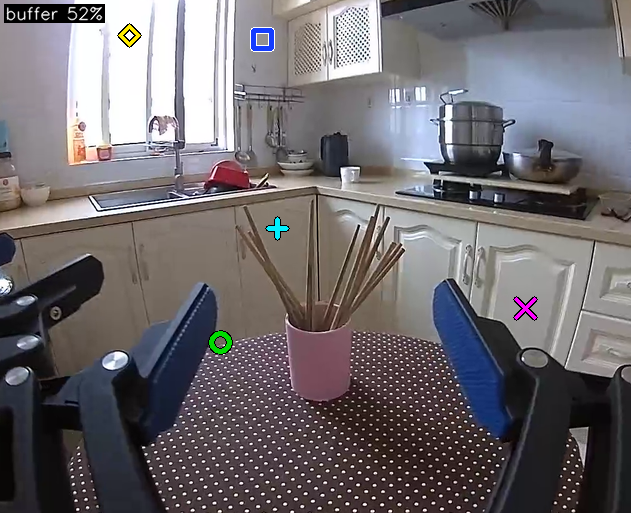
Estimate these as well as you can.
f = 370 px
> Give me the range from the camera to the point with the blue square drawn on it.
About 6.2ft
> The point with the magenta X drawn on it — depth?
About 3.5ft
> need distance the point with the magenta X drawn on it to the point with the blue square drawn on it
About 6.5ft
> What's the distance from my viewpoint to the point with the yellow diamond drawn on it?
About 4.9ft
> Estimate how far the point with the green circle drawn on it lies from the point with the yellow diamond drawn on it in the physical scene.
About 5.3ft
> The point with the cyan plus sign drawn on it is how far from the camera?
About 5.3ft
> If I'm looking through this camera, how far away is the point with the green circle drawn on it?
About 5.1ft
